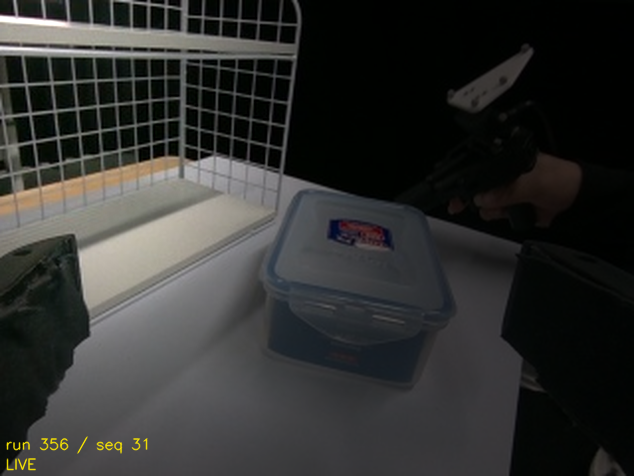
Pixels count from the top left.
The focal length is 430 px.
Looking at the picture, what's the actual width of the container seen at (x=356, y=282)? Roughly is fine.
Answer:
around 12cm
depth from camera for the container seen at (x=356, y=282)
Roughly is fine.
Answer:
around 29cm
